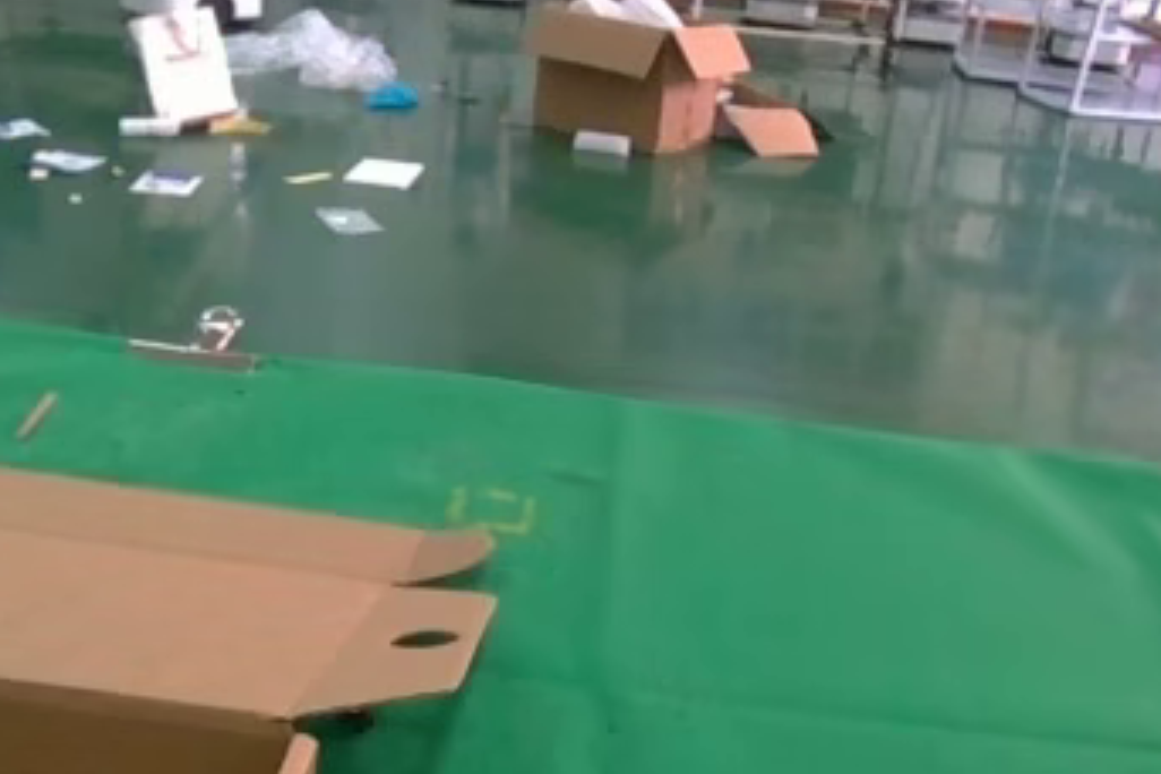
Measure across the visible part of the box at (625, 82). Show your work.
True size ~ 55.6 cm
Opposite edges: (539, 71), (718, 94)
Size in the image = sqrt((718 - 539)**2 + (94 - 71)**2) = 180 px
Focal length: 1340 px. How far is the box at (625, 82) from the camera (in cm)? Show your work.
Depth = focal length * true size / size in the image = 1340 * 55.6 / 180 = 413.9 cm
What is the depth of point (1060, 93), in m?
5.23
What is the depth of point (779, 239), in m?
3.60
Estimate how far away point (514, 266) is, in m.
3.20
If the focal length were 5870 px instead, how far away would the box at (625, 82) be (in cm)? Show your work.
Depth = focal length * true size / size in the image = 5870 * 55.6 / 180 = 1813.2 cm
